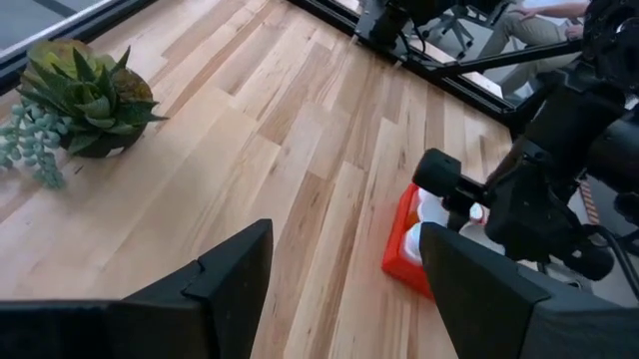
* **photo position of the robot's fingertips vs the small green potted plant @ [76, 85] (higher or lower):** lower
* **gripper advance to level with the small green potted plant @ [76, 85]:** 154 millimeters
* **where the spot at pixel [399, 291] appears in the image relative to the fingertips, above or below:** below
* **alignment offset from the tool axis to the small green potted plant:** left: 195 millimeters and up: 42 millimeters
